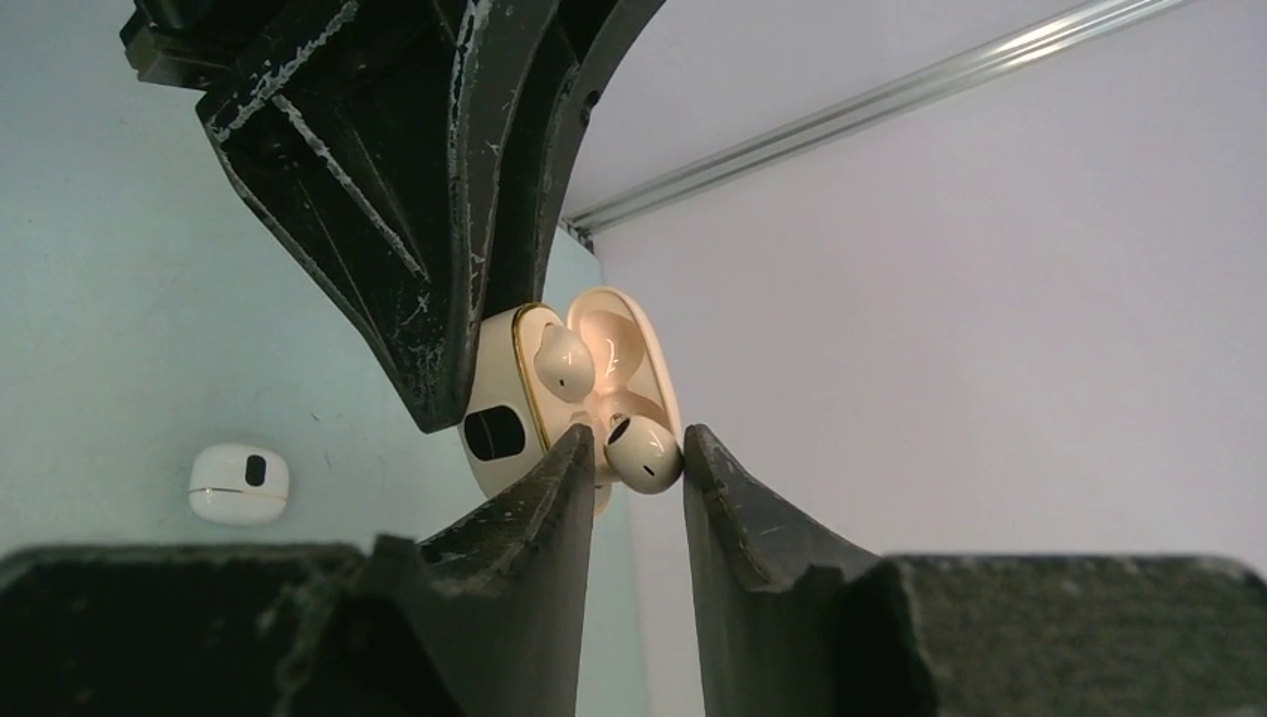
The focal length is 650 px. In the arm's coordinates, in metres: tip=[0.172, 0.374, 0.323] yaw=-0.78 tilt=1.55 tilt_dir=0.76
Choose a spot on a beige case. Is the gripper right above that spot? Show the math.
Beige case: at (608, 321)
Spot straight below the gripper: (635, 436)
Offset right in the image ≈ -0.009 m
Offset up in the image ≈ 0.029 m
Image right, in the arm's axes = (cos(yaw), sin(yaw)) = (cos(-0.78), sin(-0.78)) = (0.711, -0.703)
Image up, in the arm's axes = (-sin(yaw), cos(yaw)) = (0.703, 0.711)
Move = offset right × image right + offset up × image up = -0.009 × (0.711, -0.703) + 0.029 × (0.703, 0.711) = (0.014, 0.027) m
Target = tip + move = (0.172, 0.374) + (0.014, 0.027) = (0.186, 0.401) m
Distance to move = √(0.014² + 0.027²) = 0.030 m
Lined up (within 0.02 m)? 0.030 ≥ 0.02, so no
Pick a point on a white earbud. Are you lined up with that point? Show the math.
White earbud: at (565, 359)
Spot straight below the gripper: (635, 436)
Offset right in the image ≈ -0.018 m
Offset up in the image ≈ 0.013 m
Image right, in the arm's axes = (cos(yaw), sin(yaw)) = (cos(-0.78), sin(-0.78)) = (0.711, -0.703)
Image up, in the arm's axes = (-sin(yaw), cos(yaw)) = (0.703, 0.711)
Move = offset right × image right + offset up × image up = -0.018 × (0.711, -0.703) + 0.013 × (0.703, 0.711) = (-0.004, 0.022) m
Target = tip + move = (0.172, 0.374) + (-0.004, 0.022) = (0.168, 0.396) m
Distance to move = √((-0.004)² + 0.022²) = 0.022 m
Lined up (within 0.02 m)? 0.022 ≥ 0.02, so no
